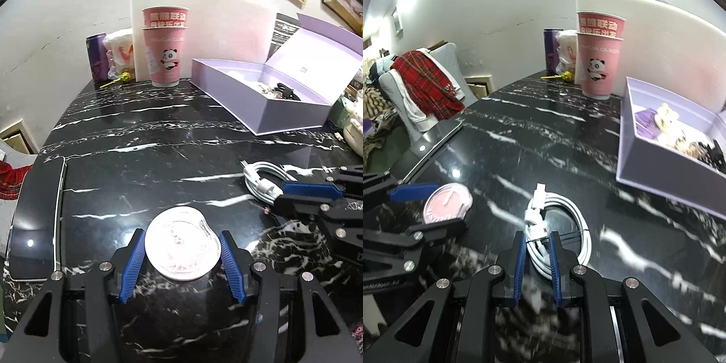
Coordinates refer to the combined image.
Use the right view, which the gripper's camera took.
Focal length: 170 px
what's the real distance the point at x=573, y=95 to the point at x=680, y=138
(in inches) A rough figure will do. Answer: Around 9 inches, point to point.
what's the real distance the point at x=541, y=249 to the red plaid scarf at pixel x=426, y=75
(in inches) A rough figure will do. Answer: Around 35 inches, point to point.
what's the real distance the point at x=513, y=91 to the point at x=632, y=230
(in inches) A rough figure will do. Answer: Around 14 inches, point to point.
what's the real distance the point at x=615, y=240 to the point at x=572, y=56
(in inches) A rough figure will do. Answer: Around 16 inches, point to point.
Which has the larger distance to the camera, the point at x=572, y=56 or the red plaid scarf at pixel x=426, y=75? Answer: The red plaid scarf at pixel x=426, y=75 sits farther back.
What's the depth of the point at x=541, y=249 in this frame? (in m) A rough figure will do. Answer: It's about 0.12 meters away.
